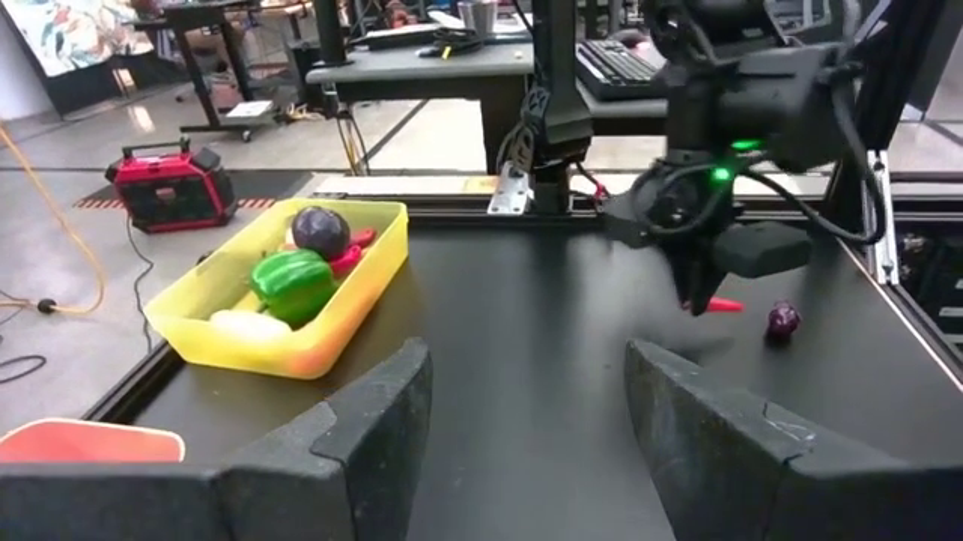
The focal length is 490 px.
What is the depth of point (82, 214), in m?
2.950
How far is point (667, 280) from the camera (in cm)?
54.1
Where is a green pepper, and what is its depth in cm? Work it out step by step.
Position in the image: (292, 277)
Opposite edges: (263, 306), (325, 263)
Size in pixels = √((325 − 263)² + (306 − 263)²) = 75 px
Real size ≈ 7.4 cm
Distance from the camera = focal length × real size / size in pixels = 490 × 7.4 / 75 = 48.3 cm
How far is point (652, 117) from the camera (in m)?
0.883
